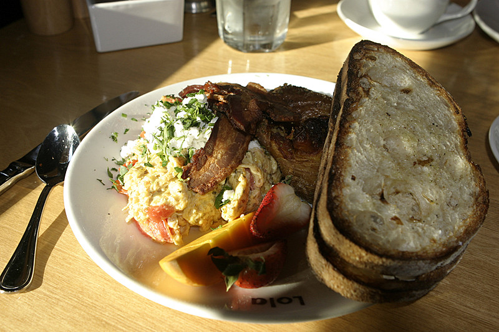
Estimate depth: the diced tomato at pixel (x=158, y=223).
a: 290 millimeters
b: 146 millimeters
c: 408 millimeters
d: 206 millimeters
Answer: c
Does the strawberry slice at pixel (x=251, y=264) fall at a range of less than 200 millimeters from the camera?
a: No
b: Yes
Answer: a
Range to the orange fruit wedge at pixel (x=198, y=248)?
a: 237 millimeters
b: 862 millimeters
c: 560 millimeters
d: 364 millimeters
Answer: d
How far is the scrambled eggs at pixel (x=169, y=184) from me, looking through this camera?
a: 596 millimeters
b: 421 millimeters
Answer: b
